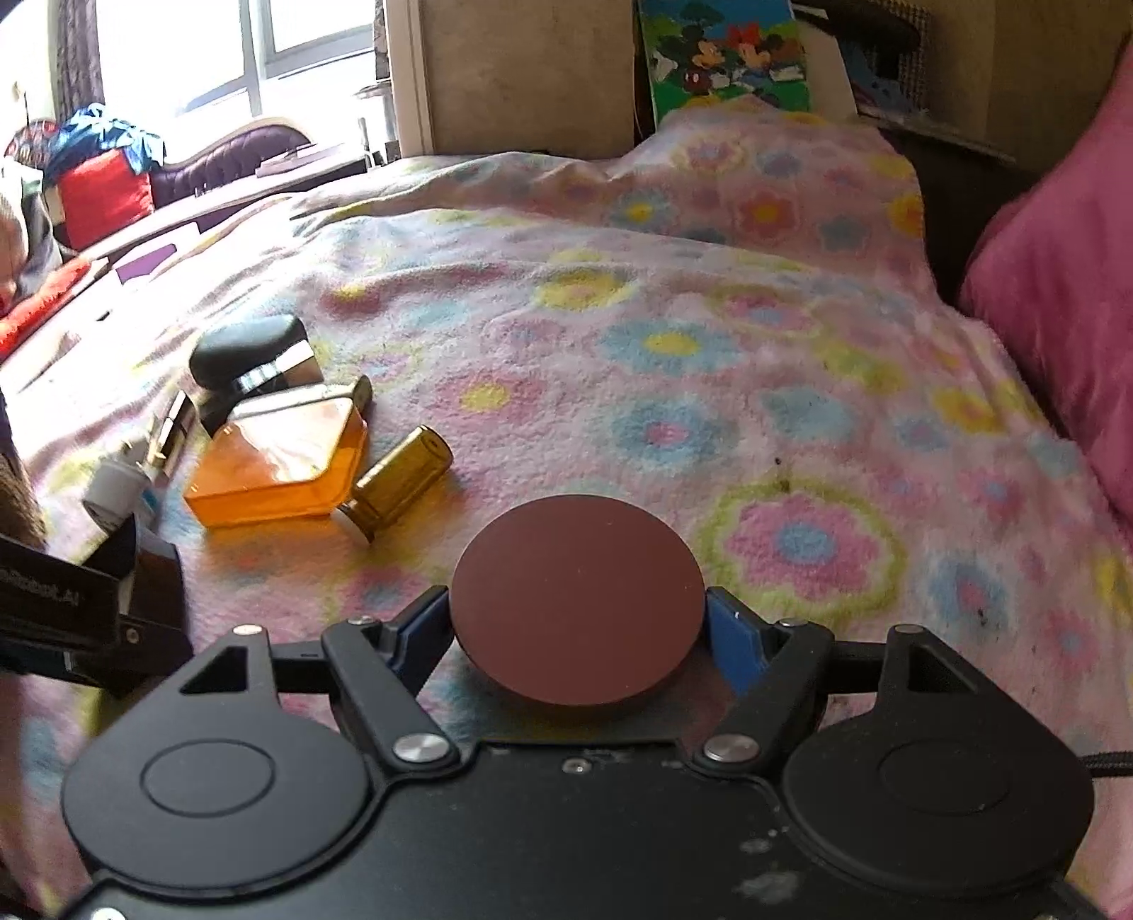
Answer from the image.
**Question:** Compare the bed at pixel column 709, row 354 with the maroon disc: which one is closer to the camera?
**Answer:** the maroon disc

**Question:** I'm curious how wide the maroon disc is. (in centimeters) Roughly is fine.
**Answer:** Best guess: 6 centimeters.

